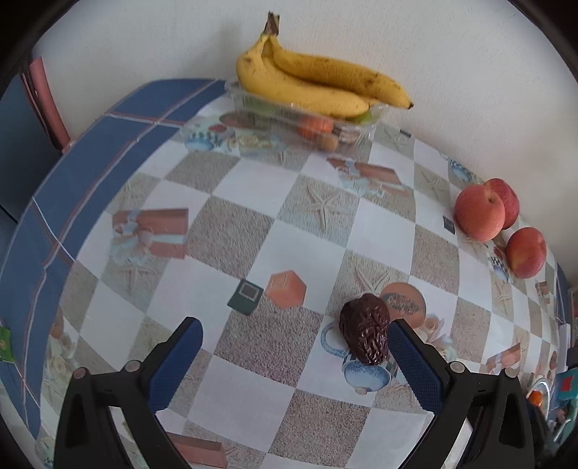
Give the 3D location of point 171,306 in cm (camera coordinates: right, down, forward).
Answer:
(-9.5, 4.2, 15.3)

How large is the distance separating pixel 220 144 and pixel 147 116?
18.3 centimetres

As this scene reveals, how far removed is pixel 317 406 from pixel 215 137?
0.971 feet

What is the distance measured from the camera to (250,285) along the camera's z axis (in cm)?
16.8

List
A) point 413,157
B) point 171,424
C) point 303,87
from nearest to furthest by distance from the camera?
point 171,424, point 303,87, point 413,157

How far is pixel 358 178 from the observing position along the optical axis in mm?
226

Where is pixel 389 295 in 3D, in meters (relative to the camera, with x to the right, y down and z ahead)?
(0.084, 0.036, 0.178)

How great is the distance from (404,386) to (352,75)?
1.025 feet

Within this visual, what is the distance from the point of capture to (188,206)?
188 millimetres

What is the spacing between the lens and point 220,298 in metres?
0.161

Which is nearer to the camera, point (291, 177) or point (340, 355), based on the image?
point (340, 355)

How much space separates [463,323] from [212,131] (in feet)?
1.205

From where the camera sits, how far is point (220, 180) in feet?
0.668

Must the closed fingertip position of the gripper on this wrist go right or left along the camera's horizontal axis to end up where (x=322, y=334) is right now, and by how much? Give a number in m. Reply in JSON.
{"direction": "right", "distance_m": 0.022}

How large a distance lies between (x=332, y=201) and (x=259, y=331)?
0.135 metres

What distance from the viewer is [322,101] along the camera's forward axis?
19.0 centimetres

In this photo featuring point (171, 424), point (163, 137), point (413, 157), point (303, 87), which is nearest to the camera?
point (171, 424)

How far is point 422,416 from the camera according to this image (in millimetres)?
136

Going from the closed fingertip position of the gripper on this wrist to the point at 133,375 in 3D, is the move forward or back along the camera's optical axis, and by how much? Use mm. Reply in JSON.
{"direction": "back", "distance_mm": 75}

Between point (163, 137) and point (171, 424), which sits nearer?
point (171, 424)

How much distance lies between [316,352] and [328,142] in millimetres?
211

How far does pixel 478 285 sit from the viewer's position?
189mm

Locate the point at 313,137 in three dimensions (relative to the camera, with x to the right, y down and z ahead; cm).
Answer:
(2.4, -13.2, 22.9)

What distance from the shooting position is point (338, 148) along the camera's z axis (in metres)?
0.246

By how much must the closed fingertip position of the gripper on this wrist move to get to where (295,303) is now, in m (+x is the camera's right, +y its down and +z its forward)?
(0.002, 0.004, 0.036)

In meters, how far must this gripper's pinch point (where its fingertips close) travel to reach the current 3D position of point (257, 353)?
0.050

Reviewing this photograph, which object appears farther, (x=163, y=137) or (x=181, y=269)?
(x=163, y=137)
